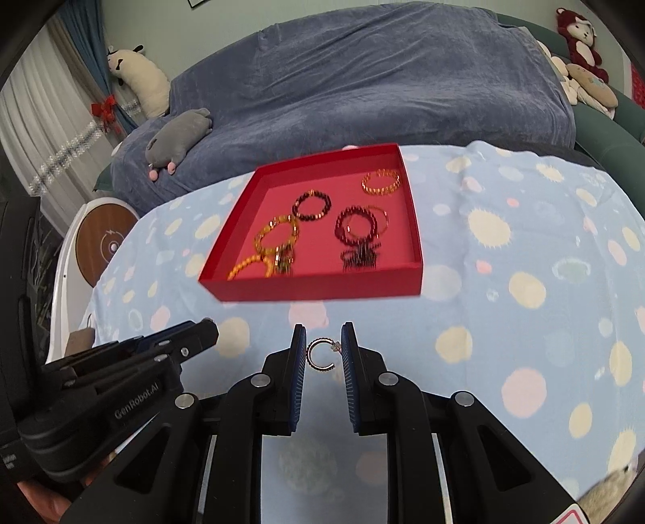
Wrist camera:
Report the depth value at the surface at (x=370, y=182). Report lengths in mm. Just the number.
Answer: 366
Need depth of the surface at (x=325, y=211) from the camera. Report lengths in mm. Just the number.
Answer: 348
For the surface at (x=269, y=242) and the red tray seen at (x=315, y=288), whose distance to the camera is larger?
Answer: surface at (x=269, y=242)
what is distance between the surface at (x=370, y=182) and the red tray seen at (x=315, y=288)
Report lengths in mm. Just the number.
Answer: 213
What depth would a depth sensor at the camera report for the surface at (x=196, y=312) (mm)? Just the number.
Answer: 303
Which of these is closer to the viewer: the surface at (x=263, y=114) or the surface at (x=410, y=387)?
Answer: surface at (x=410, y=387)
